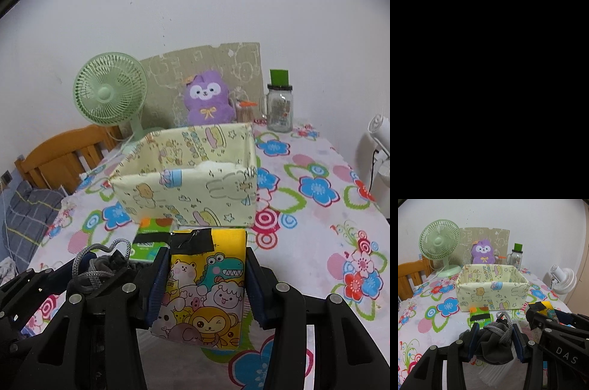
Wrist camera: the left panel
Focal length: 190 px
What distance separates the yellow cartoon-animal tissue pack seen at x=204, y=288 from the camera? 9 centimetres.
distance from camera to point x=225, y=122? 49 centimetres.
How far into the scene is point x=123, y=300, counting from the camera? 7 centimetres.
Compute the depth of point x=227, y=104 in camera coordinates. 49 centimetres.
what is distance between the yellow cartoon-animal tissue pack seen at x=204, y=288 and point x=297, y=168 33 centimetres.
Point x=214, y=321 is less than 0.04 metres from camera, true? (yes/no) No.
